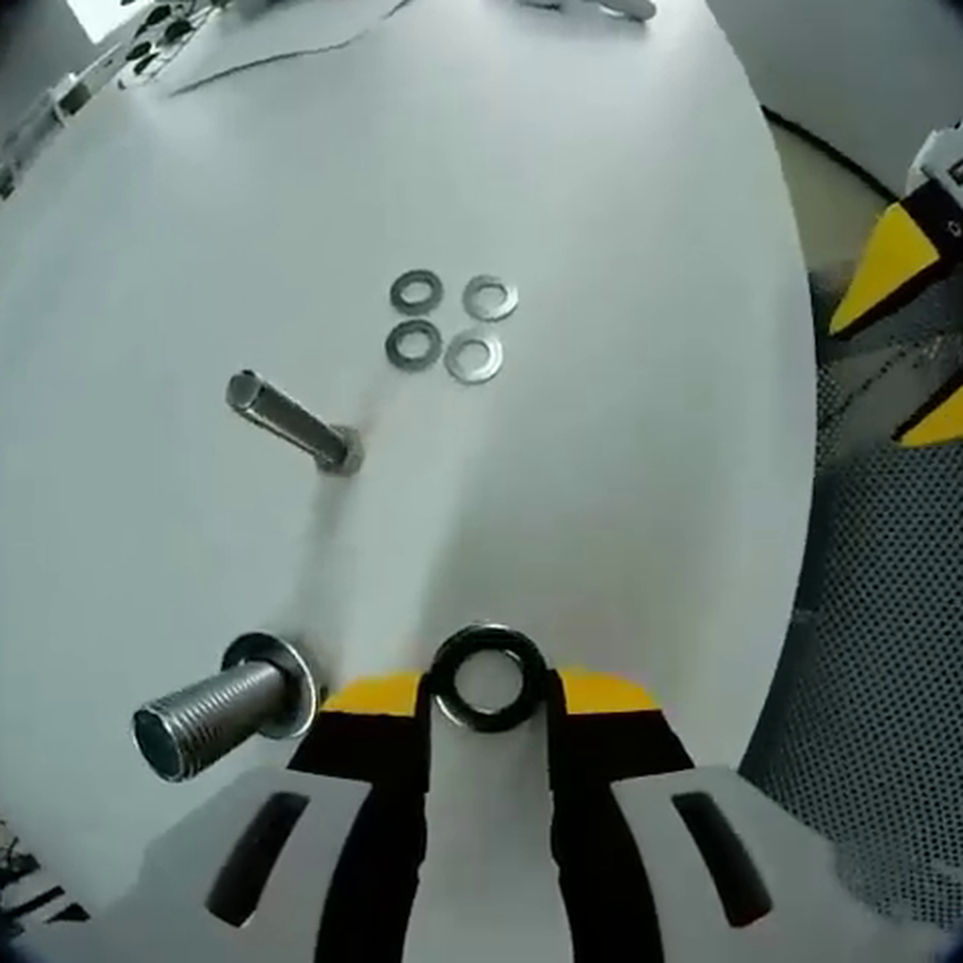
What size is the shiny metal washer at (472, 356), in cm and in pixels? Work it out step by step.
Physical size ≈ 1.9 cm
Edge pixels: (446, 356), (502, 356)
Apparent size = 502 − 446 = 56 px
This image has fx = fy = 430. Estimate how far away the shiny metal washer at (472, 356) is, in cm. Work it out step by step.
Depth = focal length × physical size / apparent size = 430 × 1.9 / 56 = 14.6 cm
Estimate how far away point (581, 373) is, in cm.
13.5
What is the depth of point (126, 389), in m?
0.143
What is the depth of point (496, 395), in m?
0.135
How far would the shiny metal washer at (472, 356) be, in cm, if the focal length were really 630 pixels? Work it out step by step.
Depth = focal length × physical size / apparent size = 630 × 1.9 / 56 = 21.4 cm
